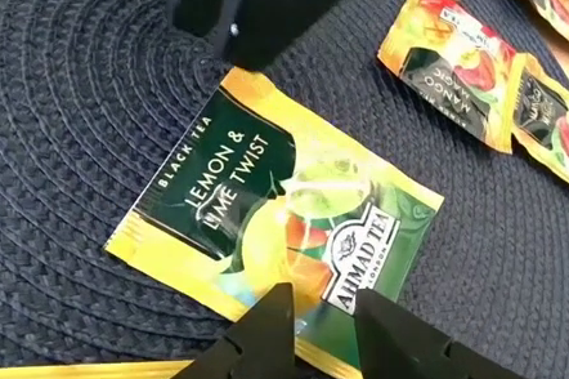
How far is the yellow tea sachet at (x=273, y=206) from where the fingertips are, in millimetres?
30 mm
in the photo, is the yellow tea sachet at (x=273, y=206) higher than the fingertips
yes
